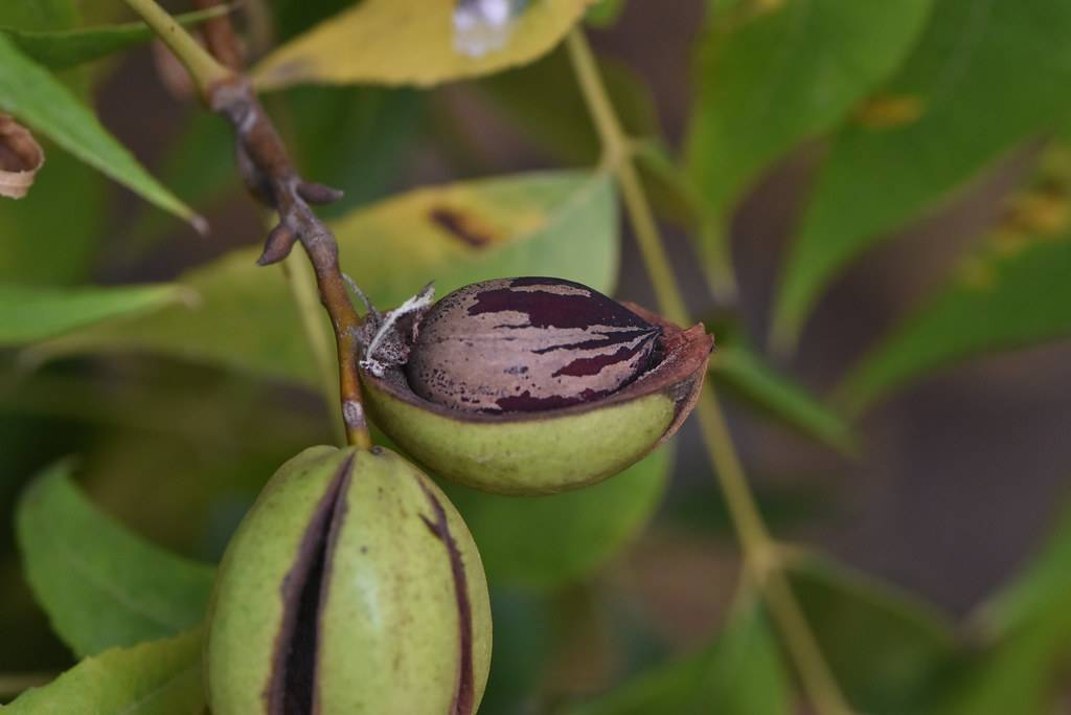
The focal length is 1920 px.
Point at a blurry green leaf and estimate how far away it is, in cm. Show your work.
Pixel: (388, 266)
Endpoints: (45, 348), (611, 202)
Apparent span = √((611 − 45)² + (348 − 202)²) = 585 px
Real span ≈ 9.8 cm
Distance = focal length × real span / apparent span = 1920 × 9.8 / 585 = 32.2 cm
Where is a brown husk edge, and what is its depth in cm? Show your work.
Pixel: (657, 380)
Endpoints: (370, 405), (705, 366)
Apparent span = √((705 − 370)² + (405 − 366)²) = 337 px
Real span ≈ 4.3 cm
Distance = focal length × real span / apparent span = 1920 × 4.3 / 337 = 24.5 cm
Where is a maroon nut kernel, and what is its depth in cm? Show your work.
Pixel: (528, 347)
Endpoints: (410, 355), (661, 333)
Apparent span = √((661 − 410)² + (355 − 333)²) = 252 px
Real span ≈ 3.2 cm
Distance = focal length × real span / apparent span = 1920 × 3.2 / 252 = 24.4 cm
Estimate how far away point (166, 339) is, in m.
0.325
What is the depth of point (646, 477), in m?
0.348
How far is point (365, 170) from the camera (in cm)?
39.4
